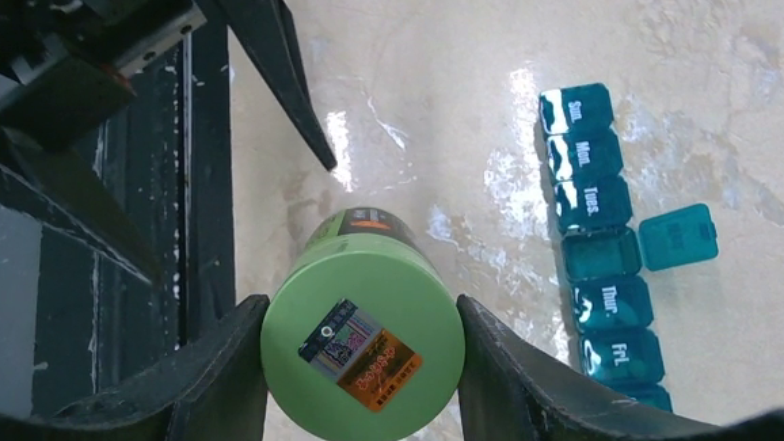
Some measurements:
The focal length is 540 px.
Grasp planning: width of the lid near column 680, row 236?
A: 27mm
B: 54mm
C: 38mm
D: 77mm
A
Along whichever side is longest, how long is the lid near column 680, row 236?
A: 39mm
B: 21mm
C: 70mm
A
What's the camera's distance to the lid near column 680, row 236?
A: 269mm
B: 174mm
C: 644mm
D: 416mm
A
